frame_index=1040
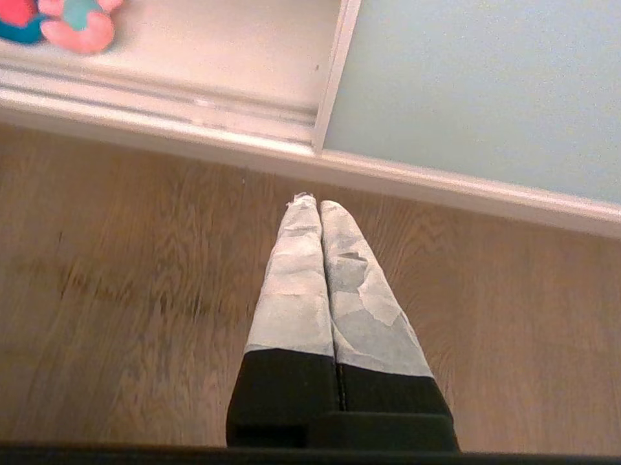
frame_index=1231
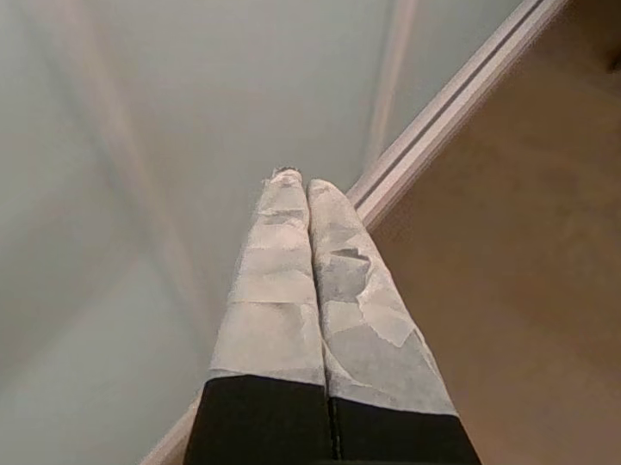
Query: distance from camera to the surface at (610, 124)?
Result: 115.3 centimetres, roughly.
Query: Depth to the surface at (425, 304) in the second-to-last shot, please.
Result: Roughly 74.0 centimetres from the viewpoint.
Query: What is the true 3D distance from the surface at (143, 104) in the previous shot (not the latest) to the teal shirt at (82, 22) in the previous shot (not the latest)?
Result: It's about 16.3 centimetres.
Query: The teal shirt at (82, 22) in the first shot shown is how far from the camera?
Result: Around 67.3 centimetres.
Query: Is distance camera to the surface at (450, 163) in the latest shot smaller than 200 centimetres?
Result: yes
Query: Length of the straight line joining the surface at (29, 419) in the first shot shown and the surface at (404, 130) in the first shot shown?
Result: Straight line: 71.4 centimetres.
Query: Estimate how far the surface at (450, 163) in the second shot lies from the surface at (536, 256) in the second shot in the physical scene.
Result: Around 22.4 centimetres.
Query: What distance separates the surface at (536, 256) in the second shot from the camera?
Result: Close to 100.6 centimetres.
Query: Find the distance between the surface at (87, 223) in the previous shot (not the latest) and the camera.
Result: 70.5 centimetres, roughly.
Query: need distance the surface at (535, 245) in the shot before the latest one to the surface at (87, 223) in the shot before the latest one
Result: ~82.3 centimetres
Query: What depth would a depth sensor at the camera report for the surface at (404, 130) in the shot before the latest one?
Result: Close to 63.7 centimetres.
